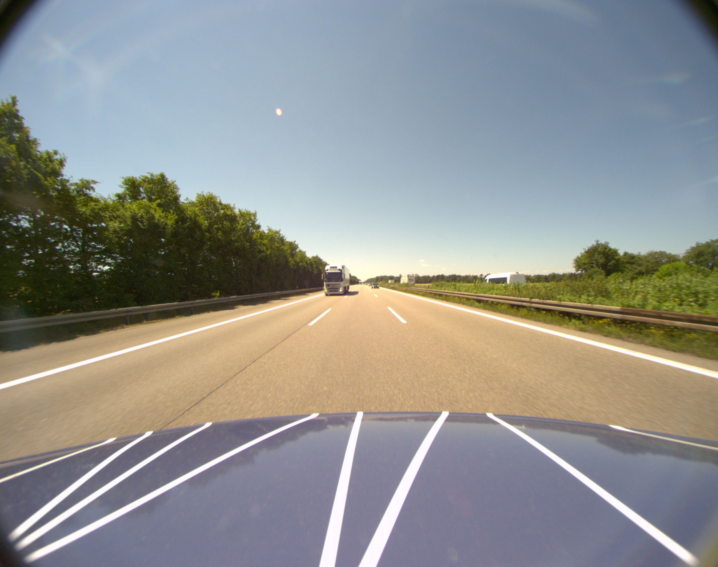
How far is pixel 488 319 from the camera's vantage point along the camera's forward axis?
10344 millimetres

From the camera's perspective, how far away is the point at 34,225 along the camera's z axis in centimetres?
964

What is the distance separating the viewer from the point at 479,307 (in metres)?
13.7

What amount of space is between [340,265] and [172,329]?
2436cm

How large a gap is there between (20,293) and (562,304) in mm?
19034

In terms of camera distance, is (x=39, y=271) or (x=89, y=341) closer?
(x=89, y=341)

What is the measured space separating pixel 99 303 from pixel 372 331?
44.3 ft

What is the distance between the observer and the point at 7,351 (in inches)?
317

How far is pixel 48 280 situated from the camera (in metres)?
9.95

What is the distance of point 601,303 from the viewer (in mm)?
7314

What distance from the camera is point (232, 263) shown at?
24.5 meters

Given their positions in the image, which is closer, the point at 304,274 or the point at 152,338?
the point at 152,338

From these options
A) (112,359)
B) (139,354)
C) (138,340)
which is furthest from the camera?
(138,340)

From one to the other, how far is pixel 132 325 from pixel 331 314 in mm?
9850

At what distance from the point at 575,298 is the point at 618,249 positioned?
55213 mm

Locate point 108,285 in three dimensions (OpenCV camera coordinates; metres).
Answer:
(-12.55, -0.04, 12.56)

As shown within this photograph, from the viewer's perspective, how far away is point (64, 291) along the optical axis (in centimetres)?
1052

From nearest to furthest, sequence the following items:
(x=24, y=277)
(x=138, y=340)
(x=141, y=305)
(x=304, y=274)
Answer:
(x=138, y=340) < (x=24, y=277) < (x=141, y=305) < (x=304, y=274)

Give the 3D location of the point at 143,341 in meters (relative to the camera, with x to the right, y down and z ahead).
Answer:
(-6.88, 1.75, 8.02)

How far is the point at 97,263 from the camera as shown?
12.0m

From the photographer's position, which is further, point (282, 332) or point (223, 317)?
point (223, 317)

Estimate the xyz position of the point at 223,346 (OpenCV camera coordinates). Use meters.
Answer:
(-3.77, 1.66, 6.97)

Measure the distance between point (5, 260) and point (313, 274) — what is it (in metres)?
55.1
